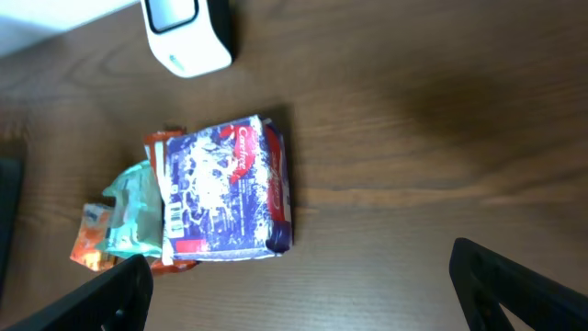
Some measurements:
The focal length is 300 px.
(1) If the purple packet at 227,203 and the teal packet at 135,231 were packed into a tray keeping their left-to-right order from the photo, which end would the teal packet at 135,231 go in, left or right?
Solution: left
(2) A mislabeled point sits on the teal packet at 135,231 although it was supposed to mark the purple packet at 227,203. Is the mistake an offset to the left or right?
Solution: left
